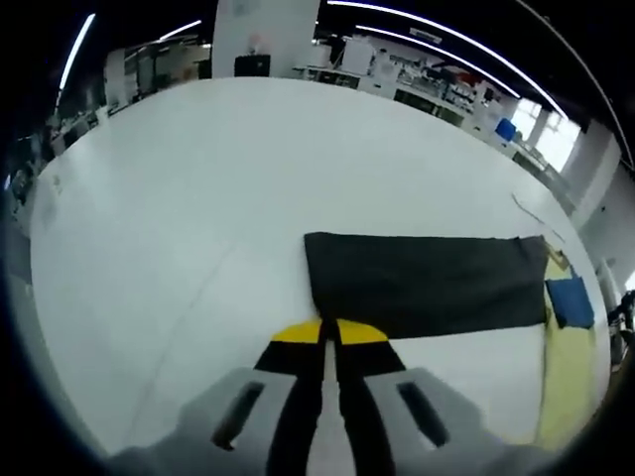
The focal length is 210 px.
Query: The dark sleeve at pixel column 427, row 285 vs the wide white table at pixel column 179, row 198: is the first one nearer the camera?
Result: yes
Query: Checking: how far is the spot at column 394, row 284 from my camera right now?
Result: The spot at column 394, row 284 sits about 15.7 centimeters away.
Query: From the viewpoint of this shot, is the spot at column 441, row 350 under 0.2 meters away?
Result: yes
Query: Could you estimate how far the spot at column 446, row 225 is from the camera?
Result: It's about 22.7 centimeters away.
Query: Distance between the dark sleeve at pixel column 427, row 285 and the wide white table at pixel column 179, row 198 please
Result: 26.3 centimeters or so.
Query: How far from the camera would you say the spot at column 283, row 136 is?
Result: It's about 31.7 centimeters away.
